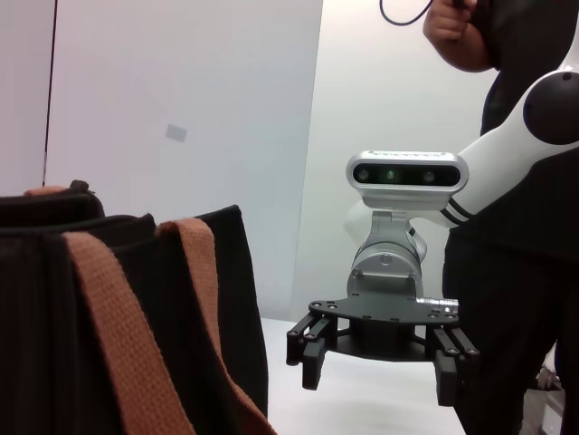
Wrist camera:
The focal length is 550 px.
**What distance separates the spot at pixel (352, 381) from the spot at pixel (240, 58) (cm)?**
48.3 cm

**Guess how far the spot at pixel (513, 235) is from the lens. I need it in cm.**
89.7 cm or so.

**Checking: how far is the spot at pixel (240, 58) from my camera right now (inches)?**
About 32.0 in.

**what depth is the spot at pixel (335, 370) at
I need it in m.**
I'd say 0.636 m.

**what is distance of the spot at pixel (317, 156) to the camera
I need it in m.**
Roughly 1.831 m from the viewpoint.

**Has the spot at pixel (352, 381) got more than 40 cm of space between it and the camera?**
yes

